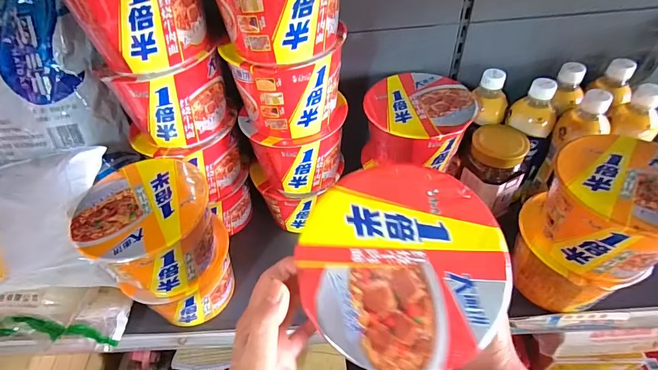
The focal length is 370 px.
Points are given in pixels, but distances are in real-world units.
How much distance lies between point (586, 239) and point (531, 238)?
77mm

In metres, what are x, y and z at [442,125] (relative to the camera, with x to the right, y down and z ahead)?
(0.138, -0.073, 0.462)

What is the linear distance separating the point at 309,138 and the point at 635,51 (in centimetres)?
45.8

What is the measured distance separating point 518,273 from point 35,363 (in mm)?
789

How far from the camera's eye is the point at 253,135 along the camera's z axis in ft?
1.547

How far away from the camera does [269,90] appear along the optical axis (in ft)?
1.318

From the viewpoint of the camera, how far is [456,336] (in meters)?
0.246

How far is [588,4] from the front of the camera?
0.634 m

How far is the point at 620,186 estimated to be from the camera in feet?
1.266

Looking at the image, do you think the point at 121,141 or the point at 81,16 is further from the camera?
the point at 121,141

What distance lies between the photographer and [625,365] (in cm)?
77.0

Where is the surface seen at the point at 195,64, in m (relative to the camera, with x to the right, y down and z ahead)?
(-0.141, -0.128, 0.393)

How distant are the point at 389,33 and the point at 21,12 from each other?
43.8 centimetres

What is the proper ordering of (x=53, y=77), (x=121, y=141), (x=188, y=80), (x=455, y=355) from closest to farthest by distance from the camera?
1. (x=455, y=355)
2. (x=188, y=80)
3. (x=53, y=77)
4. (x=121, y=141)

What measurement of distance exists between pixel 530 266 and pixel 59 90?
2.056 feet

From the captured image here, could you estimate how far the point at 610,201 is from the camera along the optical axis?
14.71 inches

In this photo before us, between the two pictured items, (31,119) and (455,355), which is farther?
(31,119)

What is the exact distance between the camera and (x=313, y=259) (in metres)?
0.269

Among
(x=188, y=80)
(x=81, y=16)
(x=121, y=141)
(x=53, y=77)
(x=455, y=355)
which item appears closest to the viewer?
(x=455, y=355)

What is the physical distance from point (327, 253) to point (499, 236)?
0.120m

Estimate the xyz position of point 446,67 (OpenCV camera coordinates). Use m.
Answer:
(0.169, -0.170, 0.546)

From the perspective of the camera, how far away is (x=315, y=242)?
0.272 m

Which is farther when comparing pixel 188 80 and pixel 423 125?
pixel 423 125
